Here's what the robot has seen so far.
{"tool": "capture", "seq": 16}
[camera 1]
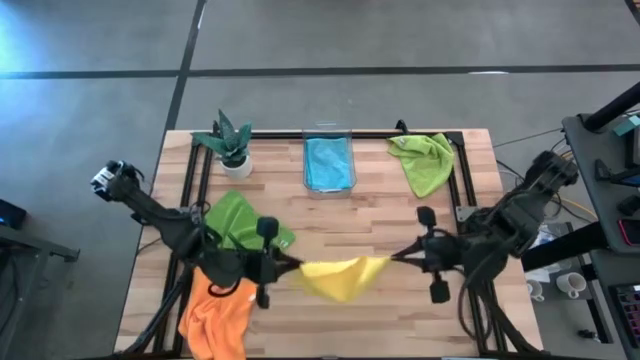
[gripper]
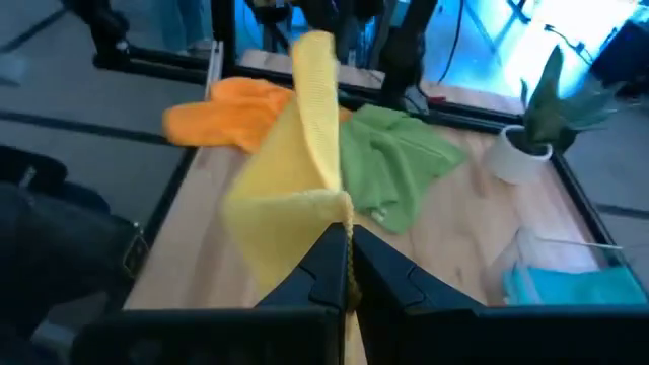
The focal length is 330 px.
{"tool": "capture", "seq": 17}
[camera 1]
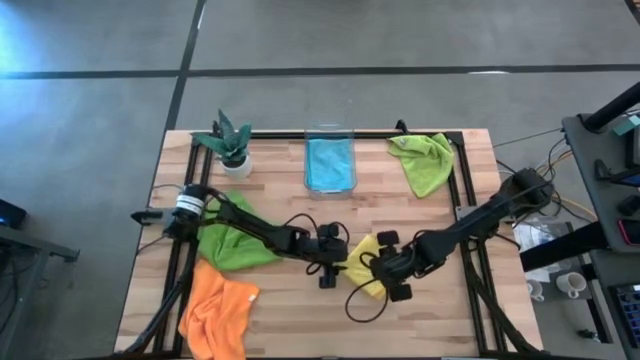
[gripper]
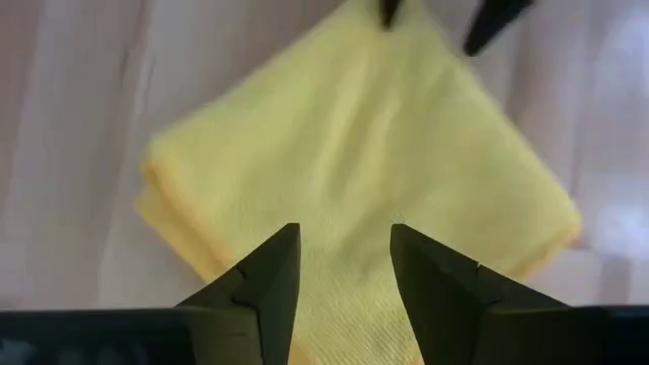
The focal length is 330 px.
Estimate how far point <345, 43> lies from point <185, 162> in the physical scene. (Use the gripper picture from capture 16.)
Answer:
39.7 cm
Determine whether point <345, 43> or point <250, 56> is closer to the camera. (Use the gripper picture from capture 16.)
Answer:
point <345, 43>
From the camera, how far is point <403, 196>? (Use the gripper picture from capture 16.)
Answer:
57.1 cm
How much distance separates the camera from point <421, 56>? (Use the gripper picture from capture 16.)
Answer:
63.3 cm
